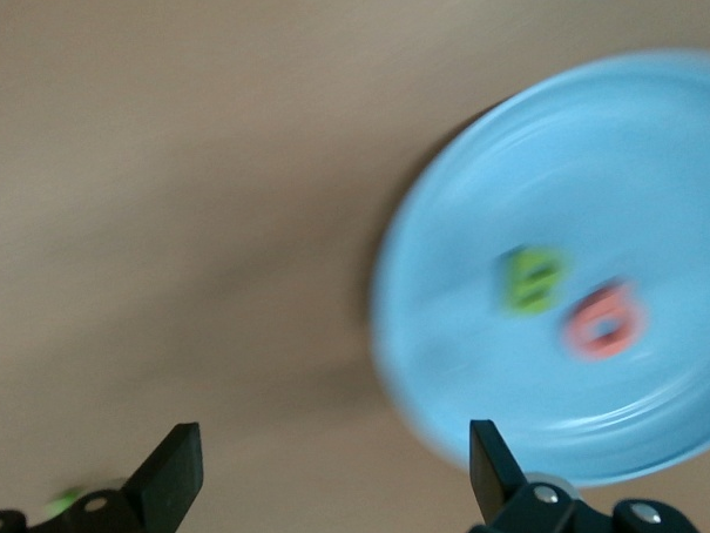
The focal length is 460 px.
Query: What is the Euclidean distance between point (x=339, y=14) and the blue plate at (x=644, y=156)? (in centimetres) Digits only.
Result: 14.2
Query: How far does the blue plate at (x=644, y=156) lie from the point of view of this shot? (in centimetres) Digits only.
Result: 19.1
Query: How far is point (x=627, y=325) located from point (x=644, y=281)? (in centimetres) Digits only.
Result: 2.3
